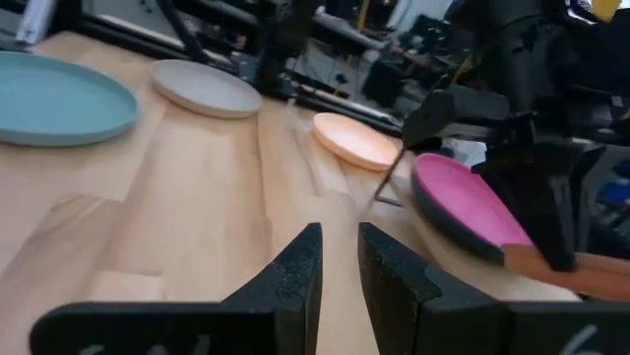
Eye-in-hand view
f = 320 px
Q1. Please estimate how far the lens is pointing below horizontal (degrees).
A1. 27 degrees.

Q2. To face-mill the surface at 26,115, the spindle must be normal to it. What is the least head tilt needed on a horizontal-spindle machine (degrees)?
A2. 88 degrees.

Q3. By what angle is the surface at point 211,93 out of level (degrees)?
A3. 4 degrees.

